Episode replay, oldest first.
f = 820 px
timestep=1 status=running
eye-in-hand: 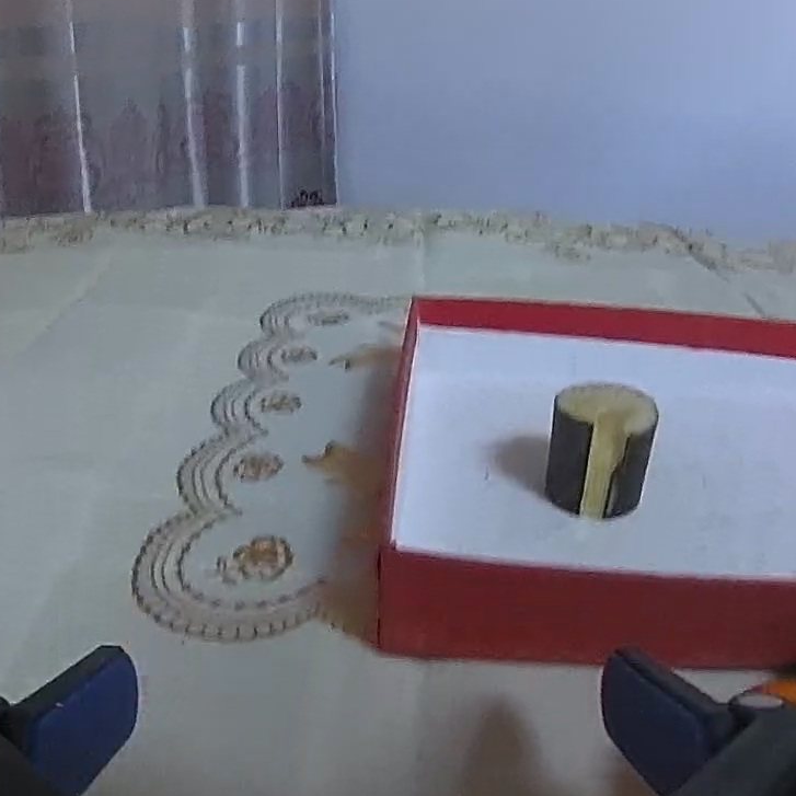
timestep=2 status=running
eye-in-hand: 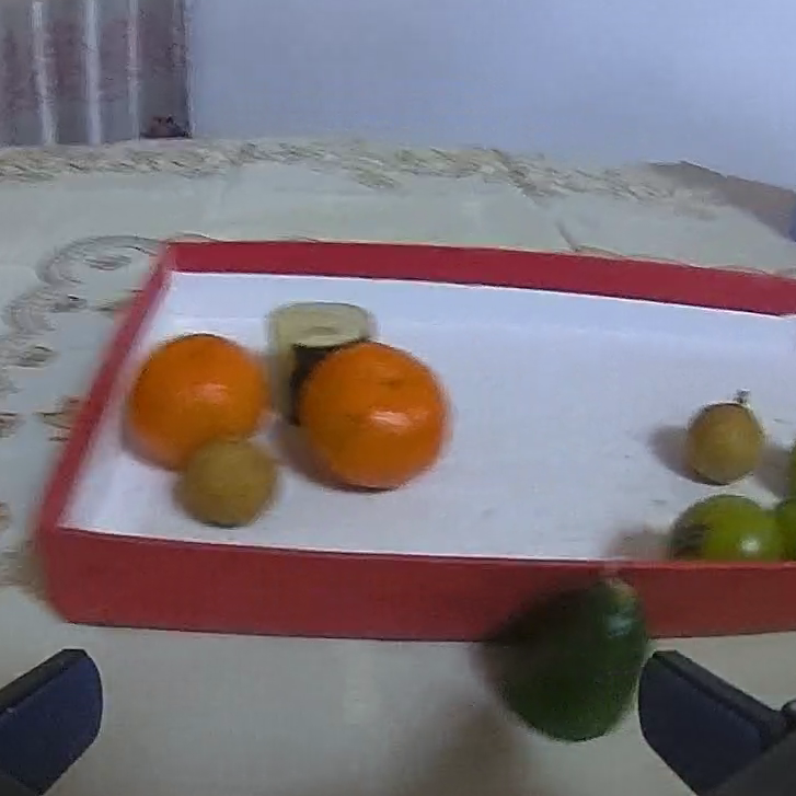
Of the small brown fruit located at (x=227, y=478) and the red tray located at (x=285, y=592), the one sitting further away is the small brown fruit.
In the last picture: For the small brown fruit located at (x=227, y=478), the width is 3 centimeters.
